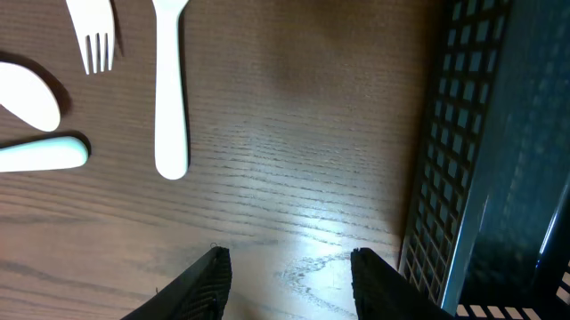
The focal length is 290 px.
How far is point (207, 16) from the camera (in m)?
0.171
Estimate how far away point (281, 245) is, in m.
0.221
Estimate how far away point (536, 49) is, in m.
0.166
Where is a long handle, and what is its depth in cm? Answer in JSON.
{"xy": [171, 141], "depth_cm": 19.2}
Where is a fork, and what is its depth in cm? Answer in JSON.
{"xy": [98, 26], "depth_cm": 17.2}
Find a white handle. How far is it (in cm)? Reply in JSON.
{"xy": [54, 154], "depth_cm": 19.6}
